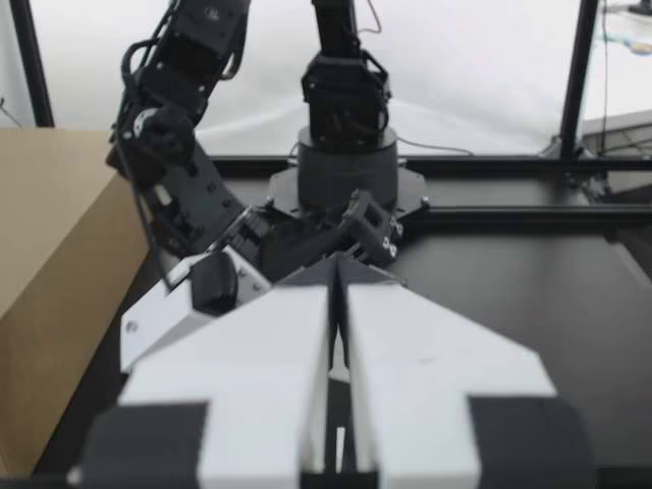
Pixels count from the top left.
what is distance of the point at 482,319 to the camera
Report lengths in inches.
24 in
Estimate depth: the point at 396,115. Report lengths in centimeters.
101 cm
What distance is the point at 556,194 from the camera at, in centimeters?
85 cm
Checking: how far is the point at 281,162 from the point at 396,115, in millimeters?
203 mm
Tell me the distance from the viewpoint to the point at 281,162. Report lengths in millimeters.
934 mm
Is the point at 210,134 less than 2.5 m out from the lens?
yes
